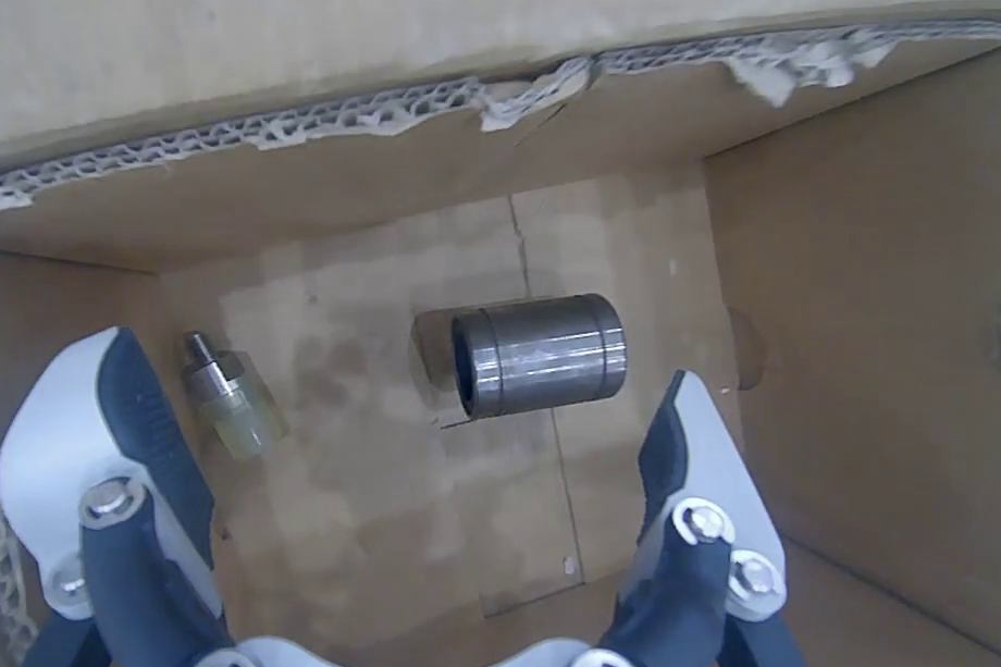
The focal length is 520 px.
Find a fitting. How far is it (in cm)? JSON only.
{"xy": [233, 406], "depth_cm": 21.3}
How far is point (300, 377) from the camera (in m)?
0.24
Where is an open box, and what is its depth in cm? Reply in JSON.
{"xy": [864, 305], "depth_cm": 21.1}
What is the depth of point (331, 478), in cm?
25.1
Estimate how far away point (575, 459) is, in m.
0.28
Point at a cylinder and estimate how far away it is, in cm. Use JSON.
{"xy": [543, 359], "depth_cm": 21.6}
